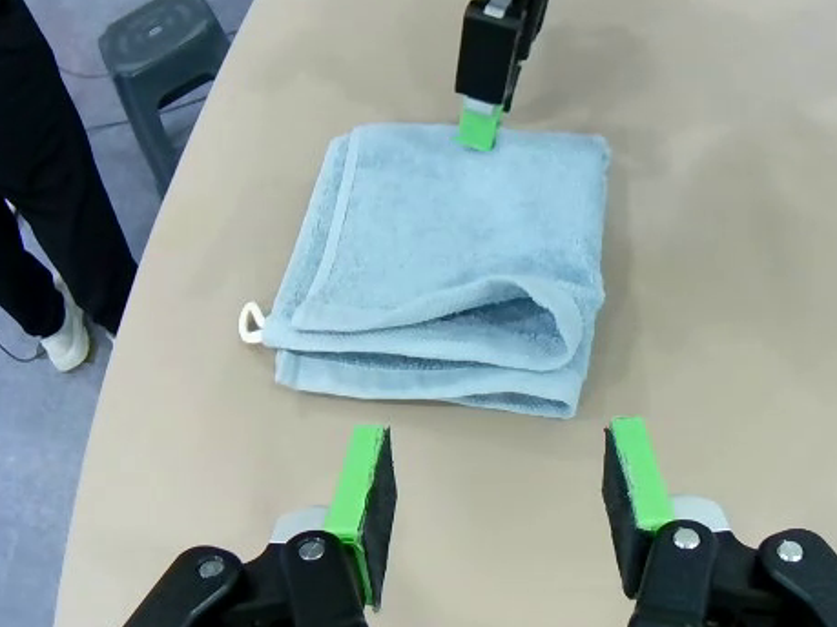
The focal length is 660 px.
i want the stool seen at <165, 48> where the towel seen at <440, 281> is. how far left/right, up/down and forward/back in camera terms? Right: 0.667 meters / down: 0.491 meters / back: 0.838 meters
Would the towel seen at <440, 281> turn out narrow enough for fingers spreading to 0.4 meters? Yes
